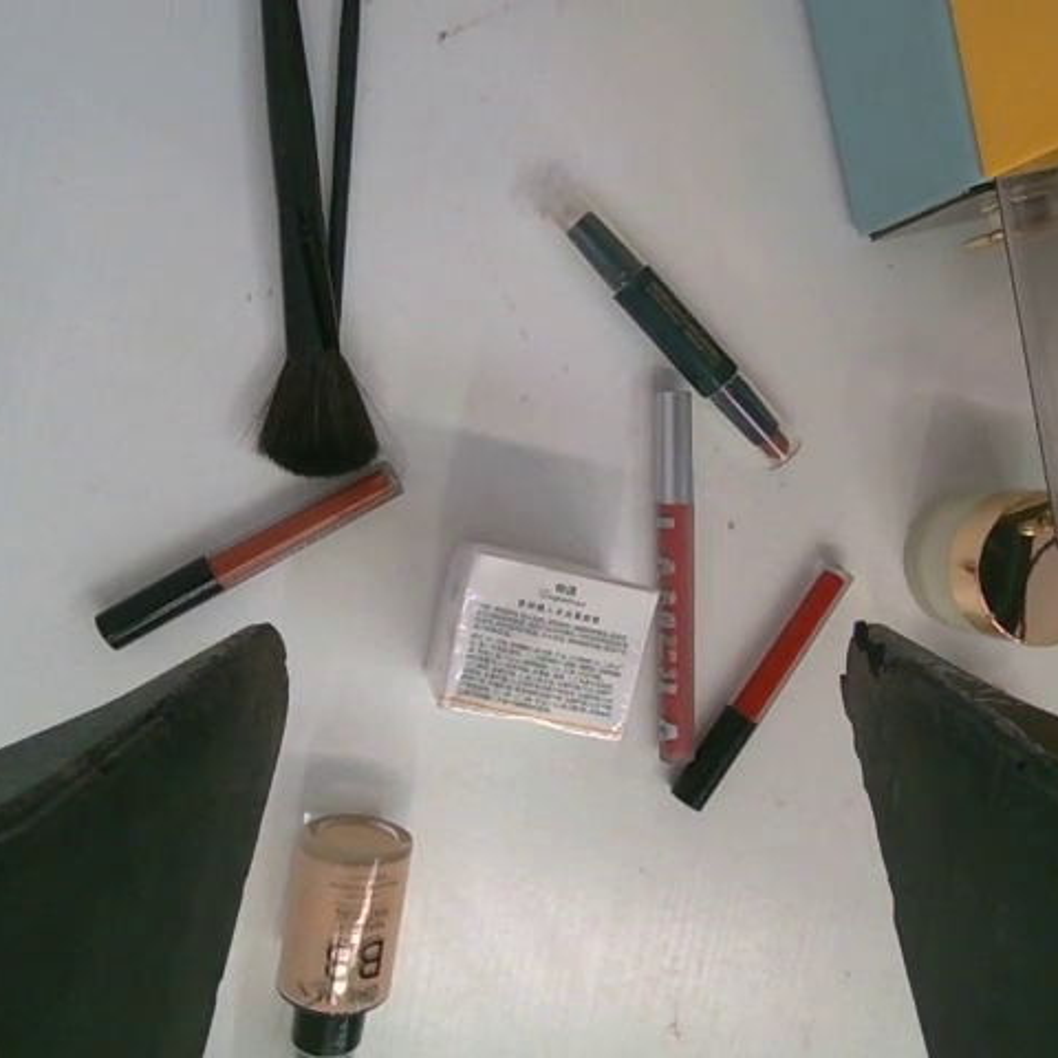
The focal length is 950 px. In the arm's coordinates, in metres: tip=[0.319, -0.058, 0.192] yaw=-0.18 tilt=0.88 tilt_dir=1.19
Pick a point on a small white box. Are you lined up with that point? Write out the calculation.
Small white box: at (545, 627)
Spot straight below the gripper: (463, 585)
Error right in the picture ≈ 0.024 m
Error up in the picture ≈ -0.013 m
Picture right, in the arm's axes = (cos(yaw), sin(yaw)) = (cos(-0.18), sin(-0.18)) = (0.984, -0.179)
Picture up, in the arm's axes = (-sin(yaw), cos(yaw)) = (0.179, 0.984)
Move = error right × picture right + error up × picture up = 0.024 × (0.984, -0.179) + (-0.013) × (0.179, 0.984) = (0.021, -0.017) m
New position = tip + move = (0.319, -0.058) + (0.021, -0.017) = (0.340, -0.075) m
Distance to move = √(0.021² + (-0.017)²) = 0.027 m
Lined up (within 0.02 m)? 0.027 ≥ 0.02, so no
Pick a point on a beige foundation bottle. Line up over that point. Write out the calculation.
Beige foundation bottle: at (351, 858)
Spot straight below the gripper: (463, 585)
Error right in the picture ≈ -0.033 m
Error up in the picture ≈ -0.087 m
Picture right, in the arm's axes = (cos(yaw), sin(yaw)) = (cos(-0.18), sin(-0.18)) = (0.984, -0.179)
Picture up, in the arm's axes = (-sin(yaw), cos(yaw)) = (0.179, 0.984)
Move = error right × picture right + error up × picture up = -0.033 × (0.984, -0.179) + (-0.087) × (0.179, 0.984) = (-0.048, -0.080) m
New position = tip + move = (0.319, -0.058) + (-0.048, -0.080) = (0.271, -0.138) m
Distance to move = √((-0.048)² + (-0.080)²) = 0.093 m
Lined up before moving (within 0.02 m)? 0.093 ≥ 0.02, so no
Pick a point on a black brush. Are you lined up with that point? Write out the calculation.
Black brush: at (318, 441)
Spot straight below the gripper: (463, 585)
Error right in the picture ≈ -0.043 m
Error up in the picture ≈ 0.044 m
Picture right, in the arm's axes = (cos(yaw), sin(yaw)) = (cos(-0.18), sin(-0.18)) = (0.984, -0.179)
Picture up, in the arm's axes = (-sin(yaw), cos(yaw)) = (0.179, 0.984)
Move = error right × picture right + error up × picture up = -0.043 × (0.984, -0.179) + 0.044 × (0.179, 0.984) = (-0.034, 0.051) m
New position = tip + move = (0.319, -0.058) + (-0.034, 0.051) = (0.285, -0.007) m
Distance to move = √((-0.034)² + 0.051²) = 0.061 m
Lined up (within 0.02 m)? 0.061 ≥ 0.02, so no
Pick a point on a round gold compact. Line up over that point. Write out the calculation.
Round gold compact: at (999, 585)
Spot straight below the gripper: (463, 585)
Error right in the picture ≈ 0.187 m
Error up in the picture ≈ -0.005 m
Picture right, in the arm's axes = (cos(yaw), sin(yaw)) = (cos(-0.18), sin(-0.18)) = (0.984, -0.179)
Picture up, in the arm's axes = (-sin(yaw), cos(yaw)) = (0.179, 0.984)
Move = error right × picture right + error up × picture up = 0.187 × (0.984, -0.179) + (-0.005) × (0.179, 0.984) = (0.183, -0.038) m
New position = tip + move = (0.319, -0.058) + (0.183, -0.038) = (0.502, -0.096) m
Distance to move = √(0.183² + (-0.038)²) = 0.187 m
Lined up before moving (within 0.02 m)? 0.187 ≥ 0.02, so no
